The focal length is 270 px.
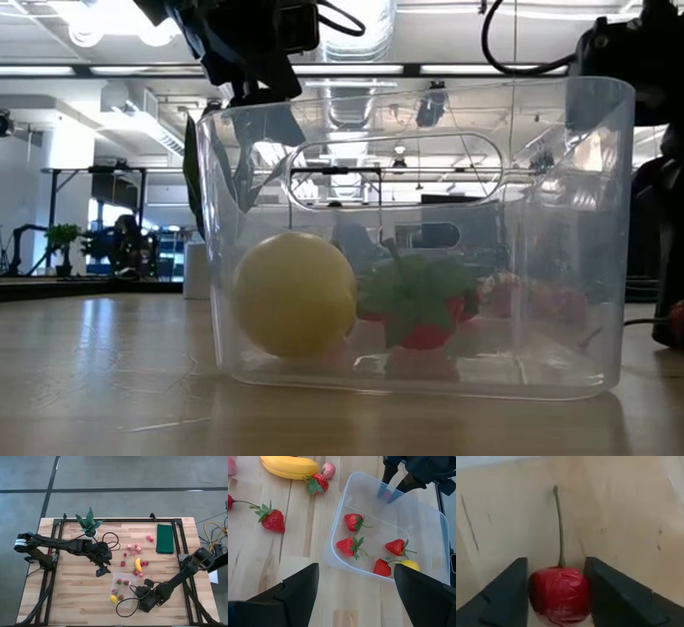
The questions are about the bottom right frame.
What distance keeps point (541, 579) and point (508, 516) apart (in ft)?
0.10

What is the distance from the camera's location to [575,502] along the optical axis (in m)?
0.11

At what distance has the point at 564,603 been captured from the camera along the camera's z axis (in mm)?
93

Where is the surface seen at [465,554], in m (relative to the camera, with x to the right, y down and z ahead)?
(-0.043, 0.005, 0.108)

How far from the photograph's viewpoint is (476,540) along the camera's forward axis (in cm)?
10.8

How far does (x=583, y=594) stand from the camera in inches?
3.75

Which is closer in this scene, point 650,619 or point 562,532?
point 650,619

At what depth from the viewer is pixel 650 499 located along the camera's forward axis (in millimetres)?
114

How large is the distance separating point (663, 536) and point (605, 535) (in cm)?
2.3

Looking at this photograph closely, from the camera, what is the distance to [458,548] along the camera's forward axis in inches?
4.25

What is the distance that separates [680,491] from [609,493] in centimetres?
2.9

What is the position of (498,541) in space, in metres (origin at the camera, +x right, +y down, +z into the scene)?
(-0.029, 0.000, 0.109)

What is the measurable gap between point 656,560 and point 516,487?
64 mm

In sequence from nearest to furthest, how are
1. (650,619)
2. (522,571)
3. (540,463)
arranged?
(650,619) → (522,571) → (540,463)

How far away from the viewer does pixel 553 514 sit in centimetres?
11.1

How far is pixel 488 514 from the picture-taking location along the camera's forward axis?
109mm

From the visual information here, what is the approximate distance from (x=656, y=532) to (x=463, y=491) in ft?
0.26

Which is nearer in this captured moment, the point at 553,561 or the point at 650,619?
the point at 650,619

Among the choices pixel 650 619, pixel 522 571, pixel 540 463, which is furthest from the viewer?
pixel 540 463

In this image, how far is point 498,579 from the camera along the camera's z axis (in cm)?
8.3

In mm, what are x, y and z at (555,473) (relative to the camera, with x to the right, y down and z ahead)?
(-6, -28, 111)

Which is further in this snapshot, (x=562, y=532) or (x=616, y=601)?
(x=562, y=532)

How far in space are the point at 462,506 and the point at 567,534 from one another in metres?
0.04
